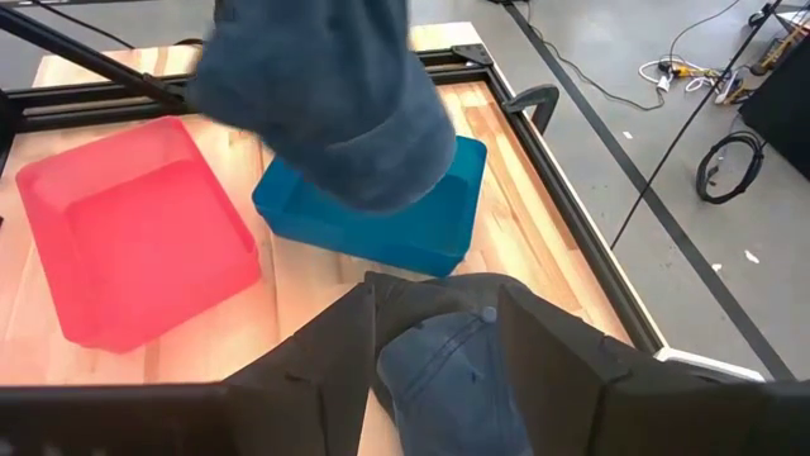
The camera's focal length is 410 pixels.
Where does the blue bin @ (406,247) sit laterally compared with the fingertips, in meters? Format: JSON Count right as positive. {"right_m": -0.005}
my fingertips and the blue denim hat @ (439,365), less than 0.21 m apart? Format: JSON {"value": false}
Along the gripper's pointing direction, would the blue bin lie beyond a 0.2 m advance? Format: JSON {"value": true}
